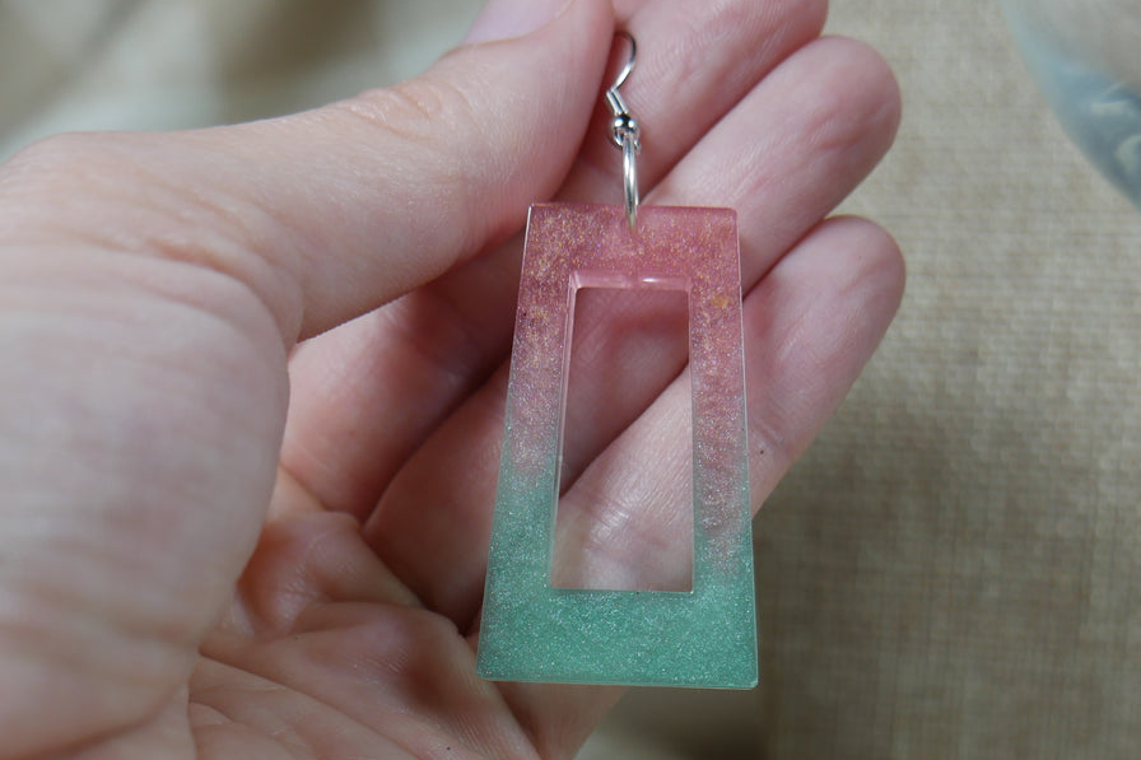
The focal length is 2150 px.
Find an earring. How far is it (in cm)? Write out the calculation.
Position in the image: (538, 432)
Endpoints: (615, 680), (632, 40)
Span in the image = √((632 − 615)² + (680 − 40)²) = 640 px
True span ≈ 6.2 cm
Depth = focal length × true span / span in the image = 2150 × 6.2 / 640 = 20.8 cm
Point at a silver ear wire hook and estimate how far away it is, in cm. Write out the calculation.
Position in the image: (627, 131)
Endpoints: (620, 32), (632, 229)
Span in the image = √((632 − 620)² + (229 − 32)²) = 197 px
True span ≈ 2.0 cm
Depth = focal length × true span / span in the image = 2150 × 2.0 / 197 = 21.8 cm
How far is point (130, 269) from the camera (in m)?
0.18
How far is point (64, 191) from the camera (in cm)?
18.6
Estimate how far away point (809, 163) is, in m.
0.23
